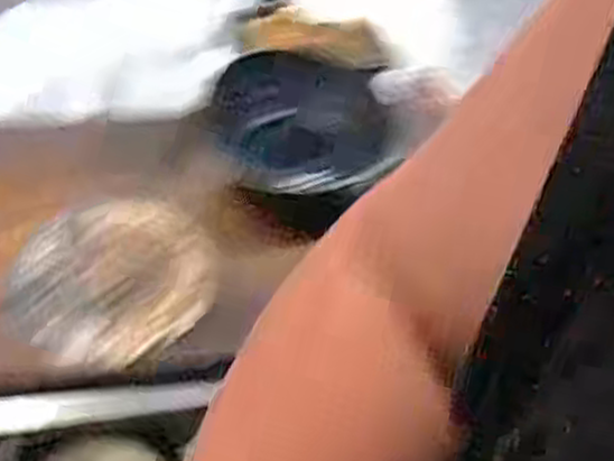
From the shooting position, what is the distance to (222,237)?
840 millimetres

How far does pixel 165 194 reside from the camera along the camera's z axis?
33.35 inches

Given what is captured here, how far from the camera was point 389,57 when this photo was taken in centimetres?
106.8

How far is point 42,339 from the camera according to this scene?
2.448 ft

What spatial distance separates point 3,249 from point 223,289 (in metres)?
0.20

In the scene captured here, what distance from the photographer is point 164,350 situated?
761 mm

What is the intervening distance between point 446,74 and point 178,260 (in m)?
0.42

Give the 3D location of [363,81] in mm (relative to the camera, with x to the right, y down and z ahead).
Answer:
(63, -167, 1000)

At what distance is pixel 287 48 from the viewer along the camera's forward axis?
39.50 inches

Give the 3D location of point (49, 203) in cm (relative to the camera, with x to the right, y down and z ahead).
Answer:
(-28.2, -3.0, 96.2)

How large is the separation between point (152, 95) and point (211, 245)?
0.45 m

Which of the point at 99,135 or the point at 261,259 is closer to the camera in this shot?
the point at 261,259

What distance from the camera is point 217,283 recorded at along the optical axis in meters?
0.81

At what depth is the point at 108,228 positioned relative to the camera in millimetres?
817

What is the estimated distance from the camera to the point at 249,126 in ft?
2.98

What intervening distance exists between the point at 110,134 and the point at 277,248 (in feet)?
0.75

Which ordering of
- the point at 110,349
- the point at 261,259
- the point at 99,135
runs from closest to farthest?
the point at 110,349
the point at 261,259
the point at 99,135

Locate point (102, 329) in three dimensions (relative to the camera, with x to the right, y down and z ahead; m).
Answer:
(-0.177, 0.085, 0.760)

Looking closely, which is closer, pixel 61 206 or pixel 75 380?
pixel 75 380

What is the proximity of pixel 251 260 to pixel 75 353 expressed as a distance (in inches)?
7.30

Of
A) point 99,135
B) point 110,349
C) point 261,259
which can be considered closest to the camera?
point 110,349

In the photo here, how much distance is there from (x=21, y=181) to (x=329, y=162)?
1.093 feet

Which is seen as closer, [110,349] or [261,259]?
[110,349]
